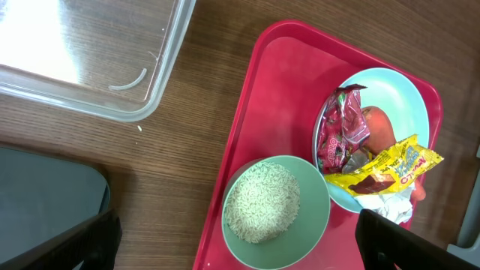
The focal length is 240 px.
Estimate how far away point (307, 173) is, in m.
0.27
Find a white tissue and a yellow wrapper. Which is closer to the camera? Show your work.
White tissue: at (391, 205), depth ~ 27.8 cm
Yellow wrapper: at (388, 173), depth ~ 24.8 cm
Comparison: 24.8 < 27.8
Closer: yellow wrapper
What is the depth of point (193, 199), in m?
0.27
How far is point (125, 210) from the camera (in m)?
0.24
